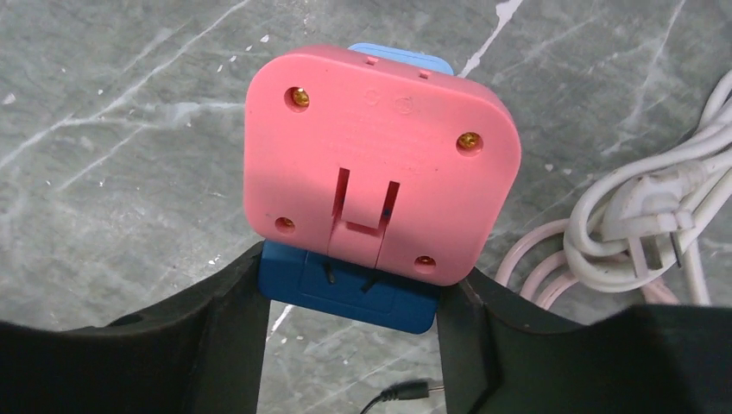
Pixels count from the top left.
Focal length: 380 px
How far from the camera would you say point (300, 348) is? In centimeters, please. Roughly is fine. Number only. 21
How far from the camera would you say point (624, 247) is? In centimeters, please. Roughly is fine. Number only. 17
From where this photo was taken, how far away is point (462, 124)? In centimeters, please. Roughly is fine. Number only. 8
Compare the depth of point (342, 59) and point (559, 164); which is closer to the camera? point (342, 59)
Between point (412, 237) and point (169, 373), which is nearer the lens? point (169, 373)
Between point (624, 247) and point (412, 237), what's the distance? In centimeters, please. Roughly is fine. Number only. 14
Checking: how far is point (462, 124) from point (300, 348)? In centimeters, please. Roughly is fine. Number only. 17
